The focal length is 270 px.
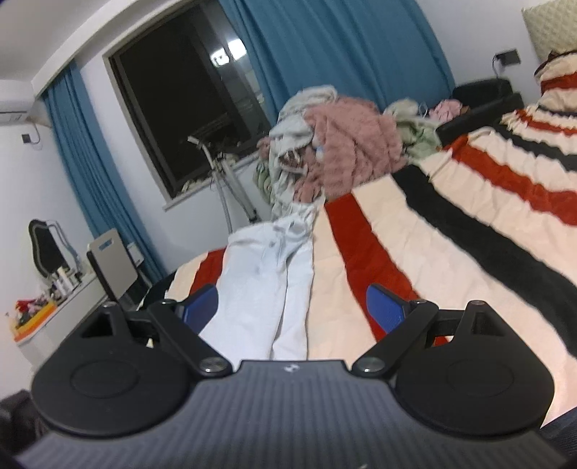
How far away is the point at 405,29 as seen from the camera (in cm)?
146.5

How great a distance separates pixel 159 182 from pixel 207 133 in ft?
1.716

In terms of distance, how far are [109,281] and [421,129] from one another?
6.176 feet

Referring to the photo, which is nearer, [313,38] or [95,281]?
[95,281]

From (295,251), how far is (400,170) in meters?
0.395

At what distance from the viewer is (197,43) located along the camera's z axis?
1623 millimetres

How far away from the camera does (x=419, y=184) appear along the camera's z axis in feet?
2.072

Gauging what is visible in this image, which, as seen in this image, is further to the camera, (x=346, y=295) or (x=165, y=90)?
(x=165, y=90)

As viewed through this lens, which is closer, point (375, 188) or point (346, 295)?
point (346, 295)

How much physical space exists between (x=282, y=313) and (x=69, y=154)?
2243mm

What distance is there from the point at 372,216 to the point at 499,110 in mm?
1141

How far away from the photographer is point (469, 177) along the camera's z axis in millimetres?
542

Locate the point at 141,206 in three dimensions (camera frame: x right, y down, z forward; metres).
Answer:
(-1.208, -0.150, 1.884)

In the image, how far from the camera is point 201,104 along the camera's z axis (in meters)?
1.794

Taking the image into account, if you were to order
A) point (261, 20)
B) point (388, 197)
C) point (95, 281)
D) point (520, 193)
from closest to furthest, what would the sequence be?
point (520, 193) < point (388, 197) < point (95, 281) < point (261, 20)

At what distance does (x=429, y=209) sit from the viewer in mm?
535

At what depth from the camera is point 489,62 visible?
3.671 ft

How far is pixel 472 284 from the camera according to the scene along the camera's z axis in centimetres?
30.0

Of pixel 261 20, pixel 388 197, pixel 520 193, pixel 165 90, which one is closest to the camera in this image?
pixel 520 193

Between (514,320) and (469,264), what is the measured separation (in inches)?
5.52

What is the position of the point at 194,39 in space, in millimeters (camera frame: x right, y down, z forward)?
(-768, -1443, 1609)

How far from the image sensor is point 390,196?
25.68 inches

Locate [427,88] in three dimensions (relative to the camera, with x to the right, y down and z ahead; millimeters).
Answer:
(995, -1017, 1622)
